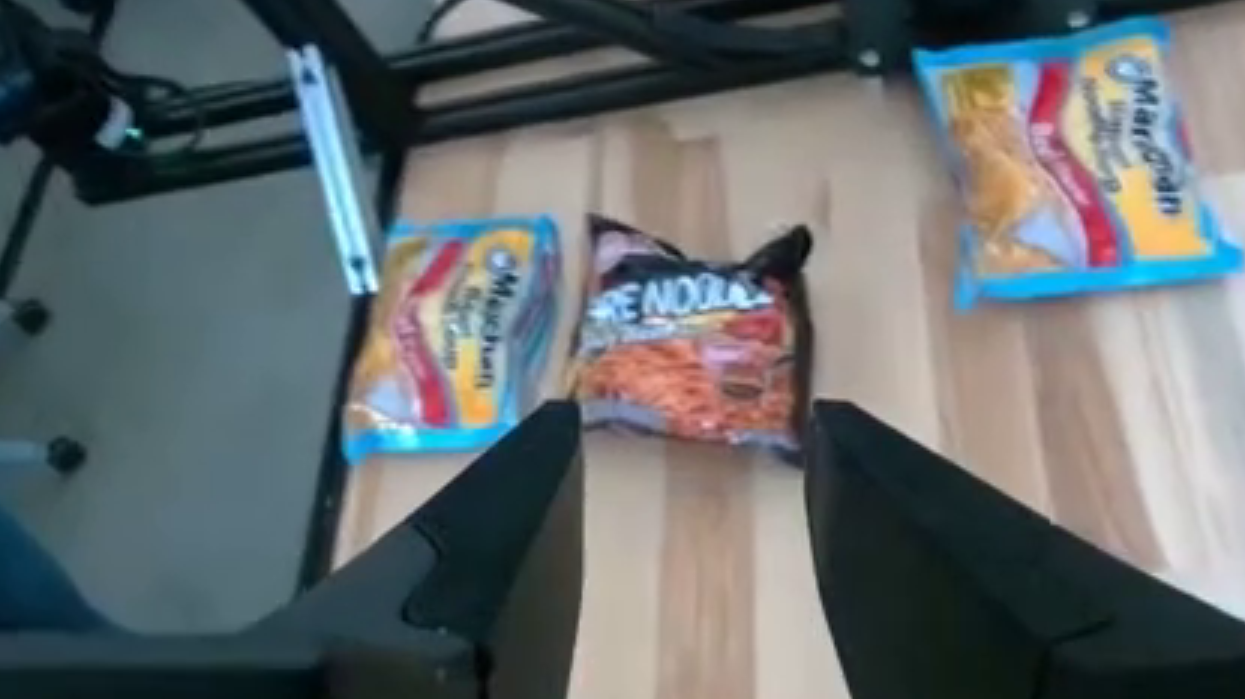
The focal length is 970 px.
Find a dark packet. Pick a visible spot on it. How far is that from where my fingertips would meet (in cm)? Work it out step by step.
Where the fingertips would meet: pixel (702, 444), depth ≈ 10.9 cm
Dark packet: pixel (691, 343), depth ≈ 45.6 cm
Ahead = object depth − fingertip depth = 45.6 − 10.9 = 34.7 cm
Right of the fingertips ≈ 2.9 cm
Down from the fingertips ≈ 1.2 cm
Distance = √(ahead² + right² + down²) = √(34.7² + 2.9² + 1.2²) = 34.8 cm
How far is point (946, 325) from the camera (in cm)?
47.4
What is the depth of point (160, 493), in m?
1.630
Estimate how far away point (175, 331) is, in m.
1.797
